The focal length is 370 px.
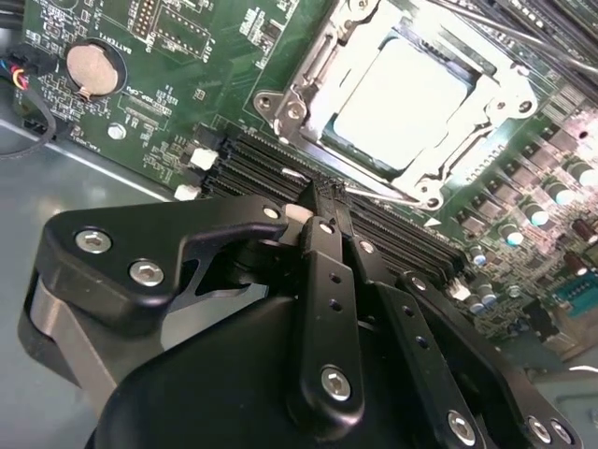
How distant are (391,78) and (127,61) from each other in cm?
10.6

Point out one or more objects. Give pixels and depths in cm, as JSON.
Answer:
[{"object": "cpu cover", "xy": [307, 80], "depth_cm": 14.6}]

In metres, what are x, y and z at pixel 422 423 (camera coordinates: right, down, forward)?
(0.022, 0.035, 0.065)

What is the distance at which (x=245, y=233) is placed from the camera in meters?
0.100

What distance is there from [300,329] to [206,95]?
0.119 metres

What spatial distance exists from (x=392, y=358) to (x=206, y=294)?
0.168 feet

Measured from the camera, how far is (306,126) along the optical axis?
0.156 metres

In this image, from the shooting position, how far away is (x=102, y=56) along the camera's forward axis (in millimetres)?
143

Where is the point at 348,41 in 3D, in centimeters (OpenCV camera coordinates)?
(1.9, -6.7, 13.6)

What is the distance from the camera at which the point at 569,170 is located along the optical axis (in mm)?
168

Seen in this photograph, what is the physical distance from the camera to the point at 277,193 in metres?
0.181

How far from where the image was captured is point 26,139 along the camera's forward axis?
160mm

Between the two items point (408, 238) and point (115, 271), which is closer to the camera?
point (115, 271)

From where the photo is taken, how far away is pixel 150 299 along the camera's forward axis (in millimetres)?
66

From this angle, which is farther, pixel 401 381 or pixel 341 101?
pixel 341 101

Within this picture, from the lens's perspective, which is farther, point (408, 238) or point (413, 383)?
point (408, 238)

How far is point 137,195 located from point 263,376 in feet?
0.440

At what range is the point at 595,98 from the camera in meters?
0.149
